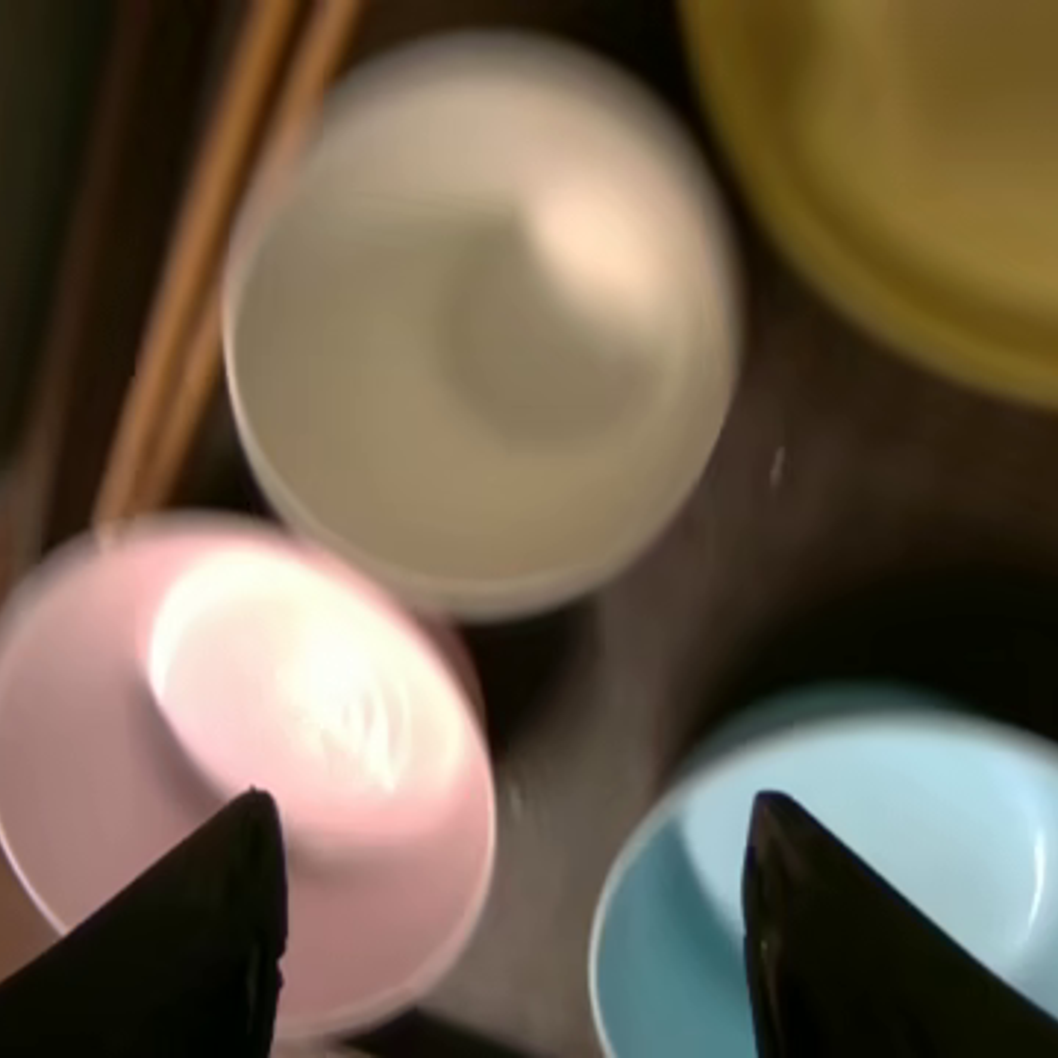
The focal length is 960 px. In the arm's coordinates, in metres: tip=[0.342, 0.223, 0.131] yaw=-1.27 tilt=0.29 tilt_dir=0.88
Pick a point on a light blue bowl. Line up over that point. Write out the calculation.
Light blue bowl: pixel (991, 824)
Spot straight below the gripper: (598, 566)
Gap right in the image ≈ 0.092 m
Gap up in the image ≈ -0.057 m
Image right, in the arm's axes = (cos(yaw), sin(yaw)) = (cos(-1.27), sin(-1.27)) = (0.296, -0.955)
Image up, in the arm's axes = (-sin(yaw), cos(yaw)) = (0.955, 0.296)
Move = gap right × image right + gap up × image up = 0.092 × (0.296, -0.955) + (-0.057) × (0.955, 0.296) = (-0.027, -0.105) m
Goal = tip + move = (0.342, 0.223) + (-0.027, -0.105) = (0.315, 0.118) m
Length of the move = √((-0.027)² + (-0.105)²) = 0.108 m
Lined up already (within 0.02 m)? 0.108 ≥ 0.02, so no
